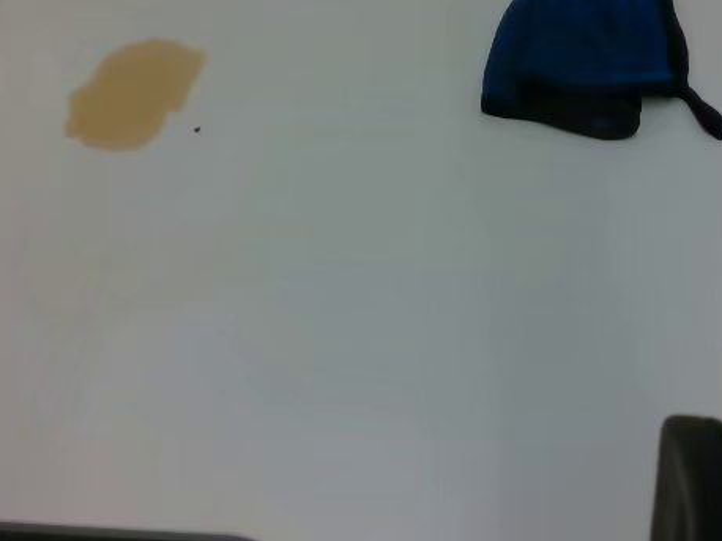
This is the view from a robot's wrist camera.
Project the centers of the brown stain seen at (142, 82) and the blue rag onto the image's horizontal axis. Which end of the resulting interval, right or left, comes from the brown stain? -> Left.
A cursor meant for the blue rag was placed on the brown stain by mistake. Which direction, as seen in this photo, corrects it: left or right? -> Right.
